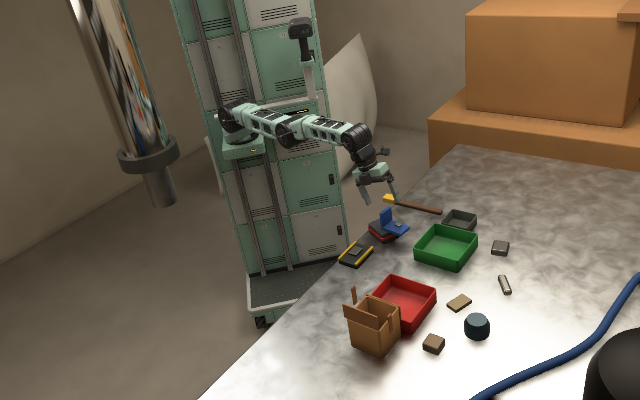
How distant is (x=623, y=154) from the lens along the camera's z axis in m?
2.350

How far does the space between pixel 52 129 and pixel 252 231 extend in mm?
1947

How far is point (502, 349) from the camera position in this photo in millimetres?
1327

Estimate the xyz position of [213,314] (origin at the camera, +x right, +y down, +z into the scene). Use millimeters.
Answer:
(-566, 609, 2879)

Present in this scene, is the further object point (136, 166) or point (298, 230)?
point (298, 230)

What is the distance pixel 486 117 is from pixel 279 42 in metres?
1.164

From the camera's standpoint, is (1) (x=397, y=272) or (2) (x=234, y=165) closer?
(1) (x=397, y=272)

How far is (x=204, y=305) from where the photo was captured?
9.686ft

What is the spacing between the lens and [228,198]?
2.579 metres

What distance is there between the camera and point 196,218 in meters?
3.755

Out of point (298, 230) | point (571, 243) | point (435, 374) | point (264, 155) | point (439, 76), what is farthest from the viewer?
point (439, 76)

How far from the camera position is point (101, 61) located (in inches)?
74.48

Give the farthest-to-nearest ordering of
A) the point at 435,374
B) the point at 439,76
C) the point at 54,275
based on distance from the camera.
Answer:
the point at 439,76 > the point at 54,275 > the point at 435,374

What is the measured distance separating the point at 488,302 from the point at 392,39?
3045 millimetres

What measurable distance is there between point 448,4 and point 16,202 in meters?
3.218

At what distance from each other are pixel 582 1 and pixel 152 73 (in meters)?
3.076

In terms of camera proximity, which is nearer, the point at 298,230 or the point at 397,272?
the point at 397,272

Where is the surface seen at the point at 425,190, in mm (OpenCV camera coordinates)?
(391, -35, 2005)

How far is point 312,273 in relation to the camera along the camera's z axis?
2.792 m

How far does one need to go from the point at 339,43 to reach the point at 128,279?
2.490 metres

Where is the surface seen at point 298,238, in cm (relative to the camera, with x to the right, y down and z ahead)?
(-10.9, 19.5, 274.6)

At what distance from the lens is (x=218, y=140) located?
242.2cm

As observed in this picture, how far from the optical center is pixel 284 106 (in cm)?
232.0
